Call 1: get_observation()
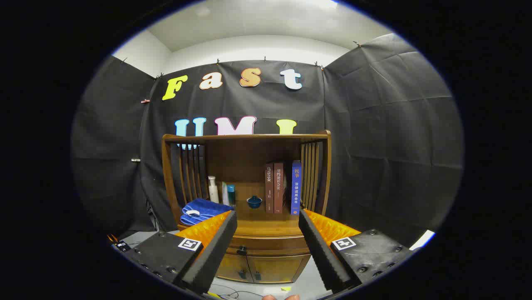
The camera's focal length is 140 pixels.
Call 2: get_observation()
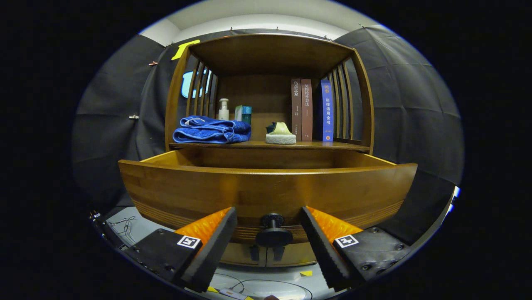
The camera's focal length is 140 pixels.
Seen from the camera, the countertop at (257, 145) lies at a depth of 11 inches.
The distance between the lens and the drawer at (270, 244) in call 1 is 15 inches.
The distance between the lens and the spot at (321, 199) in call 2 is 6 inches.
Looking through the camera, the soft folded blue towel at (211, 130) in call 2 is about 12 inches away.
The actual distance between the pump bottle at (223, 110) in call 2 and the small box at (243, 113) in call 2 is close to 3 inches.
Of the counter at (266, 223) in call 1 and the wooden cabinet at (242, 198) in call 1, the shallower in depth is the counter.
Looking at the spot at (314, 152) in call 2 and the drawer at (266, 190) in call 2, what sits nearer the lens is the drawer at (266, 190) in call 2.
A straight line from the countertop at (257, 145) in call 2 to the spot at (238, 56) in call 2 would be 17 inches long.
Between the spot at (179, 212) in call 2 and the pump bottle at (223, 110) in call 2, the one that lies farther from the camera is the pump bottle at (223, 110) in call 2.
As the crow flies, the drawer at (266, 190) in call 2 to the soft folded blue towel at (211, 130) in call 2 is 9 inches.
